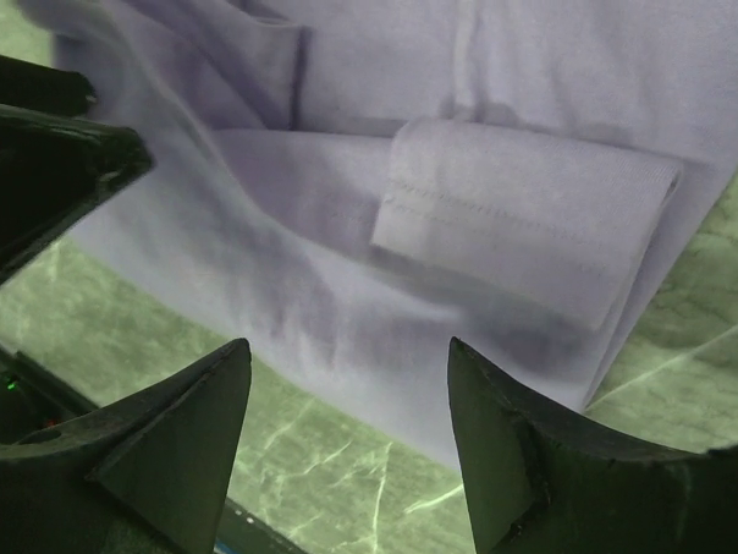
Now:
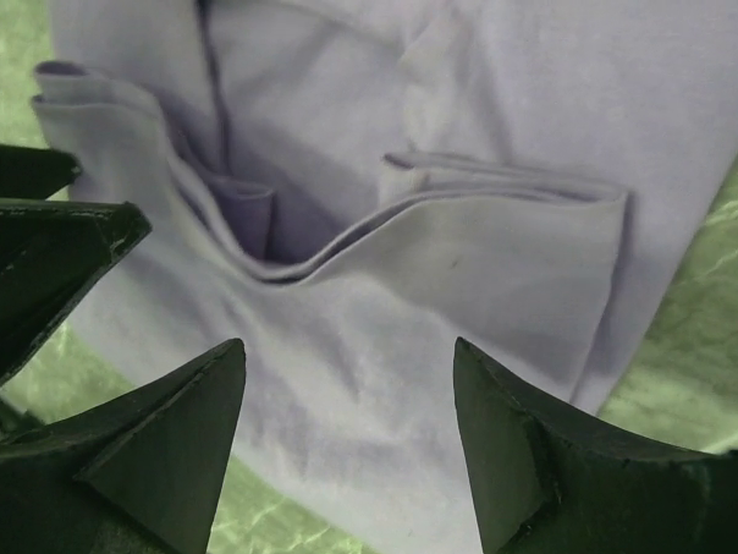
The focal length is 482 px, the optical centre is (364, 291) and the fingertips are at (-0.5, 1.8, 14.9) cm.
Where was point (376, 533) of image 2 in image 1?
[412, 425]
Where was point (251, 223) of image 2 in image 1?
[273, 68]
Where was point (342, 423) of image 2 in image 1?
[375, 302]
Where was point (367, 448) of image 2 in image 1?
[404, 324]
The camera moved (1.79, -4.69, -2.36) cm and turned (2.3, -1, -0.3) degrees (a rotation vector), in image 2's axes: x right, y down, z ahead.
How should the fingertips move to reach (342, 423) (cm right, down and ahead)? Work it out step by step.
Match in image 1: (375, 302)
Lens distortion: small
Without the rotation = (375, 302) rotated by (-2.3, 1, 0.3) degrees = (383, 321)
Disparity in y = 321 - 423 = -102 px
Pixels from centre = 321 - 291 = 30 px
Depth = (focal length * move down - pixels from centre * move ahead) / disparity = (482 * (-4.69) - 30 * (-2.36)) / (-102) = (-2260.58 - (-70.8)) / (-102) = -2189.78 / (-102) = 21.5 cm
Right of the camera = (x - centre x) * depth / focal length = (342 - 364) * 21.5 / 482 = -1.0 cm
Down from the camera = (y - centre y) * depth / focal length = (423 - 291) * 21.5 / 482 = 5.9 cm
Offset = (right, down, depth) - fingertips = (-1.0, 5.9, 21.5) - (-0.5, 1.8, 14.9) = (-0.5, 4.1, 6.6) cm
Would the fingertips close on that exact spot? no
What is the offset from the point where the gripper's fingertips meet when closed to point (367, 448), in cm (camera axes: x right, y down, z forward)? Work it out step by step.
Match in image 1: (404, 324)
Lens distortion: small
Without the rotation = (404, 324) rotated by (-2.3, 1, 0.3) degrees = (412, 344)
Disparity in y = 344 - 448 = -104 px
Pixels from centre = 344 - 291 = 53 px
Depth = (focal length * move down - pixels from centre * move ahead) / disparity = (482 * (-4.69) - 53 * (-2.36)) / (-104) = (-2260.58 - (-125.08)) / (-104) = -2135.5 / (-104) = 20.5 cm
Right of the camera = (x - centre x) * depth / focal length = (367 - 364) * 20.5 / 482 = 0.1 cm
Down from the camera = (y - centre y) * depth / focal length = (448 - 291) * 20.5 / 482 = 6.7 cm
Offset = (right, down, depth) - fingertips = (0.1, 6.7, 20.5) - (-0.5, 1.8, 14.9) = (0.6, 4.9, 5.6) cm
Would the fingertips close on that exact spot? no
